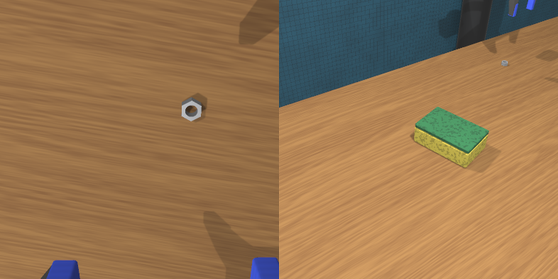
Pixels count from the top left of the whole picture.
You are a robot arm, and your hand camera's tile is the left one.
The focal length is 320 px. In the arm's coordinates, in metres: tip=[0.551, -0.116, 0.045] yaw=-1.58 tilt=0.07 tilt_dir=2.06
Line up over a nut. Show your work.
Nut: at (194, 114)
Going straight down, the gripper lands at: (173, 125)
Error right in the picture ~ 0.014 m
Error up in the picture ~ 0.010 m
Picture right, in the arm's axes = (cos(yaw), sin(yaw)) = (cos(-1.58), sin(-1.58)) = (-0.009, -1.000)
Picture up, in the arm's axes = (-sin(yaw), cos(yaw)) = (1.000, -0.009)
Move = error right * picture right + error up * picture up = 0.014 * (-0.009, -1.000) + 0.010 * (1.000, -0.009) = (0.010, -0.014) m
Goal = tip + move = (0.551, -0.116) + (0.010, -0.014) = (0.561, -0.130) m
Distance to move = sqrt(0.010**2 + (-0.014)**2) = 0.017 m
Lined up before the move (within 0.02 m)? 0.017 < 0.02, so yes
